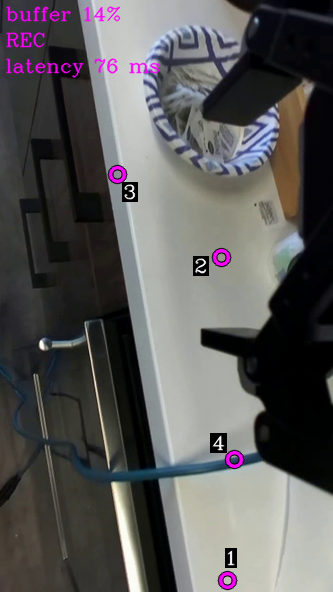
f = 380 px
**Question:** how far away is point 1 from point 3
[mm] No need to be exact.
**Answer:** 386 millimeters

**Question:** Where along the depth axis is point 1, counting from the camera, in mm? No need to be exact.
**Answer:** 339 millimeters

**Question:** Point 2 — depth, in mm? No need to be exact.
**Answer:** 387 millimeters

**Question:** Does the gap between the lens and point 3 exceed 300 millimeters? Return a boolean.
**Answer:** true

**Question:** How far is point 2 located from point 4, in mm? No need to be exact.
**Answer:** 191 millimeters

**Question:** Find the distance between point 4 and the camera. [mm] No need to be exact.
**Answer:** 329 millimeters

